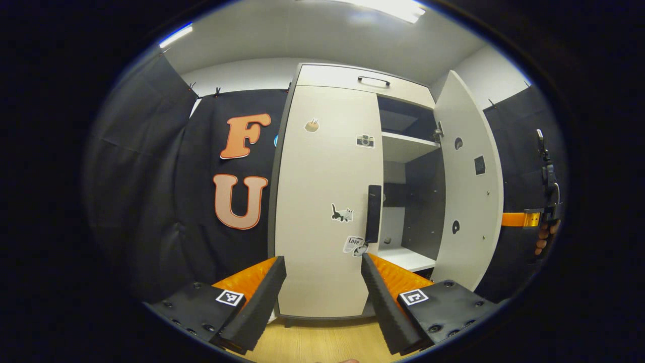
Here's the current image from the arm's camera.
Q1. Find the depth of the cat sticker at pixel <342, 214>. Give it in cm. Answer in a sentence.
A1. The distance from the camera to the cat sticker at pixel <342, 214> is 35.6 centimetres.

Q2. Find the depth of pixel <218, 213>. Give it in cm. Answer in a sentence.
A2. The distance from the camera to pixel <218, 213> is 75.5 centimetres.

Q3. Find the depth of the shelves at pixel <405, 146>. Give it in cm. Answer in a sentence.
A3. The distance from the camera to the shelves at pixel <405, 146> is 46.6 centimetres.

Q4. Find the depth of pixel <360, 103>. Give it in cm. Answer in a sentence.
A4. The distance from the camera to pixel <360, 103> is 40.3 centimetres.

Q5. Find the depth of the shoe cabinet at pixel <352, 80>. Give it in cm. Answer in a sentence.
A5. The distance from the camera to the shoe cabinet at pixel <352, 80> is 42.2 centimetres.

